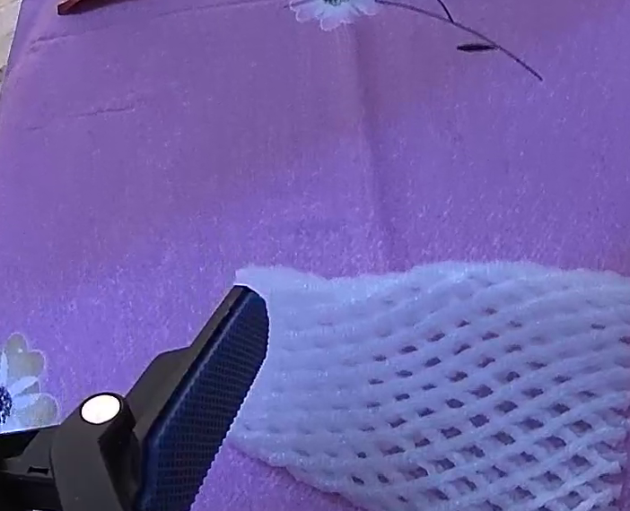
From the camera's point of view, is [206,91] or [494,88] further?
[206,91]

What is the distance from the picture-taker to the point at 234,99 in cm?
26.1

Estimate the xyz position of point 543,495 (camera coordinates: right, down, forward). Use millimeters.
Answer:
(66, 80, 154)

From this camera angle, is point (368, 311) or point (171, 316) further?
point (171, 316)

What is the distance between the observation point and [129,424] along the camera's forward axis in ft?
0.270

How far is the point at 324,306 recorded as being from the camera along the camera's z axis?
19.4 centimetres

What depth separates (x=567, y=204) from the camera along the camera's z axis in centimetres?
21.2

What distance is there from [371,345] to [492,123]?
12.0 cm

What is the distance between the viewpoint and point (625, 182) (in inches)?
8.35

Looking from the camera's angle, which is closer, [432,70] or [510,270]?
[510,270]

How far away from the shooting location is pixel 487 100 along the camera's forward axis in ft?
0.790

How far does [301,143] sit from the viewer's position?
0.243 meters

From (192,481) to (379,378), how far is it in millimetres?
101

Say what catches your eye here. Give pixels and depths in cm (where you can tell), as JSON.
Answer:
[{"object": "white foam fruit net", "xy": [462, 410]}, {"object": "purple flowered tablecloth", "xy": [453, 114], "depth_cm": 24.0}]

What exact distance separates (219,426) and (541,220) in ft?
0.530

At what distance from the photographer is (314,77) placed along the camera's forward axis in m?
0.259

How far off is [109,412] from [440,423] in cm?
11.9

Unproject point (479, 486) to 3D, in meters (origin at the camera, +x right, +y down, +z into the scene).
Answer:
(0.047, 0.075, 0.160)
